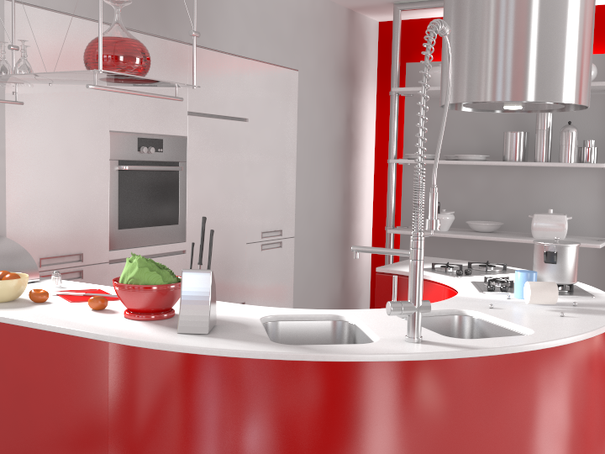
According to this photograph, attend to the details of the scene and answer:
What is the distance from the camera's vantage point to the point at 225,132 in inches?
178

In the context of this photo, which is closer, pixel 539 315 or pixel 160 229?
pixel 539 315

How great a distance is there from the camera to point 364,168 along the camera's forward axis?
6.22m

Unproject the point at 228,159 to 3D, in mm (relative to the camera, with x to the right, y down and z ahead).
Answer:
(-449, -414, 4576)

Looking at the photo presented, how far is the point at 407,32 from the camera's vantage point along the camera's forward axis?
6.16 m

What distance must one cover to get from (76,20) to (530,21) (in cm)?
203

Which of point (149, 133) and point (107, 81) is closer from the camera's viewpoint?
point (107, 81)

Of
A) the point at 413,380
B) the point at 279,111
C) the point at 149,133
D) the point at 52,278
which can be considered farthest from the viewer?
the point at 279,111

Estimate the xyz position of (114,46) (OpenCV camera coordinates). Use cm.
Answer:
(-59, -56, 235)

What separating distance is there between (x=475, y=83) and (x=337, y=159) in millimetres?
2778

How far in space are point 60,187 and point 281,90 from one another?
1997mm

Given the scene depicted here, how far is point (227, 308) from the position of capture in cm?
253

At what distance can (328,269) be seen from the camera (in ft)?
19.0

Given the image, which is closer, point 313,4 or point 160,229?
point 160,229

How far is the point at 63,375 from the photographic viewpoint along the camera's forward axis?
2.22m

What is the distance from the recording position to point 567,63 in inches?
117

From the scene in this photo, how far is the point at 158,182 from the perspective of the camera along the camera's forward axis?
404 centimetres

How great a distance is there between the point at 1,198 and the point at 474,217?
11.7 ft

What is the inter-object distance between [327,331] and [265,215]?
255cm

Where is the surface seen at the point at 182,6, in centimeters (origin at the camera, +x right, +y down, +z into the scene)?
(-66, -121, 412)

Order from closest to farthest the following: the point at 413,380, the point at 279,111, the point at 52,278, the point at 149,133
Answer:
the point at 413,380 → the point at 52,278 → the point at 149,133 → the point at 279,111

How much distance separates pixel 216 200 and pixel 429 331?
2.47m

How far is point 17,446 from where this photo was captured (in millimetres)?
2340
